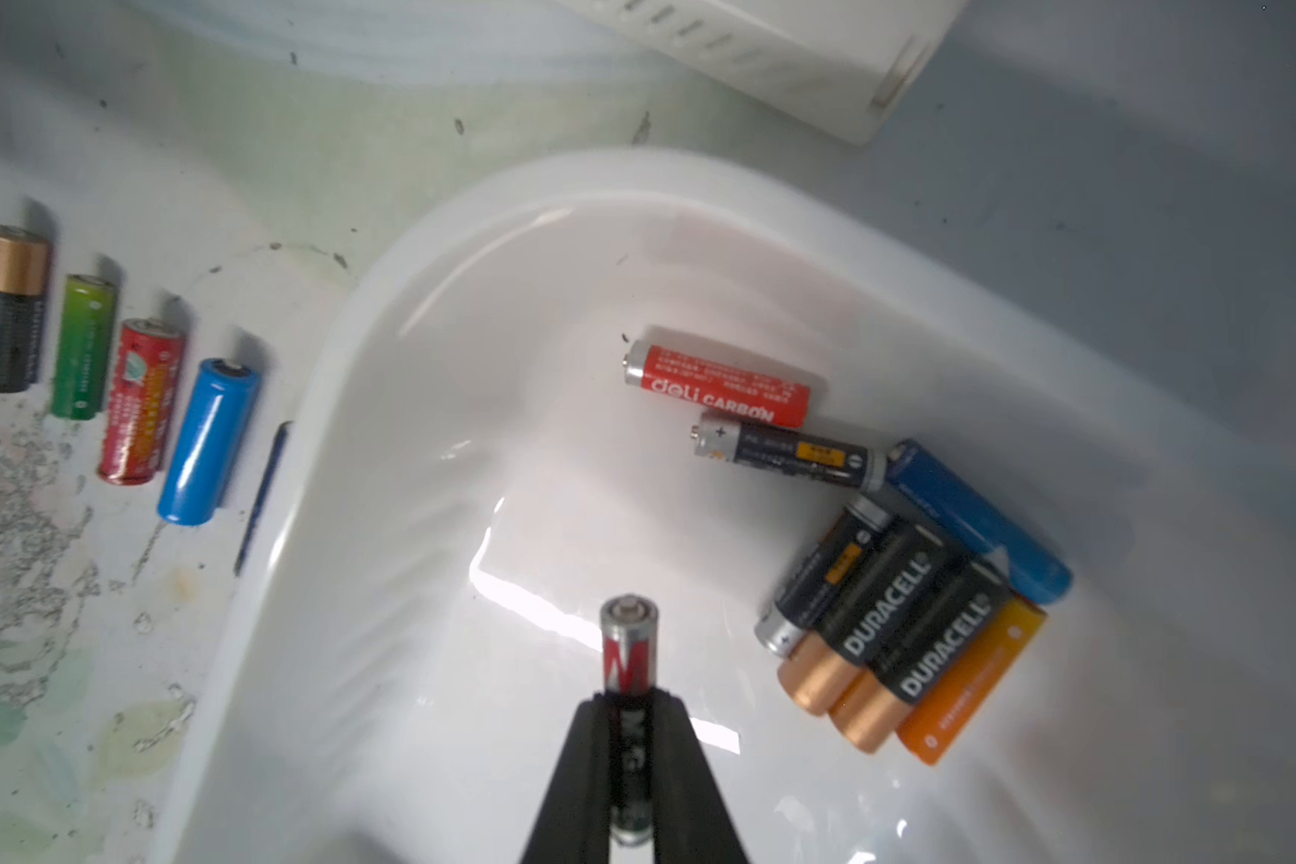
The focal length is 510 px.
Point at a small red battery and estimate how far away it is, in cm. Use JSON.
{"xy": [148, 355], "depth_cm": 15.2}
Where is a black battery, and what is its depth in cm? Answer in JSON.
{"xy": [13, 253], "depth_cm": 15.8}
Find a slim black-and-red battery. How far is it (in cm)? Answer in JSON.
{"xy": [628, 615], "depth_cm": 8.7}
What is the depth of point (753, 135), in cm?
11.8
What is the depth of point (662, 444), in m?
0.130
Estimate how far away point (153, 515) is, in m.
0.176
